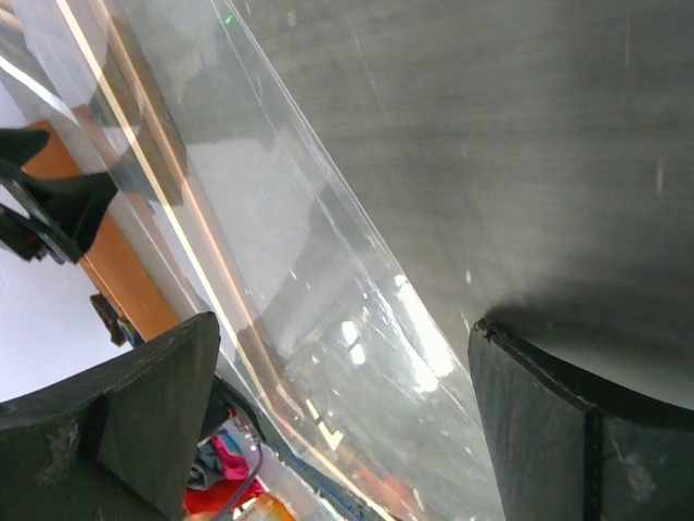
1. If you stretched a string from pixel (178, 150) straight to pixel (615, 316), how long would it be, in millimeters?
232
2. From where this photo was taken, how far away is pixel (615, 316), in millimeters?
107
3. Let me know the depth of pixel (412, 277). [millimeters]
161
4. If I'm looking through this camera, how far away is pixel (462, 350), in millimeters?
162
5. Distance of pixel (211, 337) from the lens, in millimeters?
140
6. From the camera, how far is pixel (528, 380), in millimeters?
96
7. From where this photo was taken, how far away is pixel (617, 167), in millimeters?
88
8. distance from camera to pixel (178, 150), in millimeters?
262
